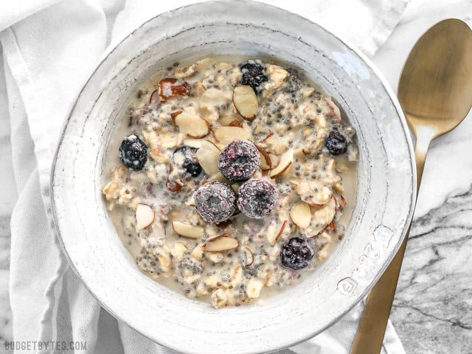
- the frozen blueberry located at (215, 201) camera depth: 0.275 m
- measured distance the surface at (163, 164) to the sliced almond located at (321, 218): 0.067 m
- 3D dist the overnight oats located at (230, 177) to the surface at (466, 36): 0.120 m
